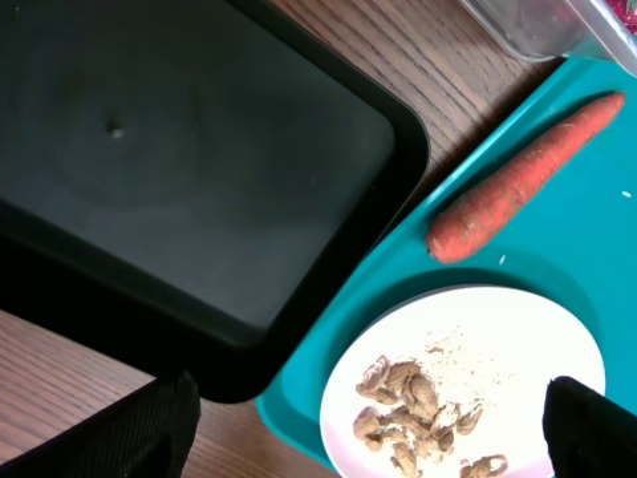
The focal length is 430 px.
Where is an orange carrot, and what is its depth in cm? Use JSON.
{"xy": [479, 214], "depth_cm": 22.1}
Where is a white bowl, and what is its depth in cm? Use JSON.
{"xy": [518, 329], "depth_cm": 26.9}
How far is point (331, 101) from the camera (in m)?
0.22
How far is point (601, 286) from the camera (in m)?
0.28
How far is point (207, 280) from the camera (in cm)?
25.0
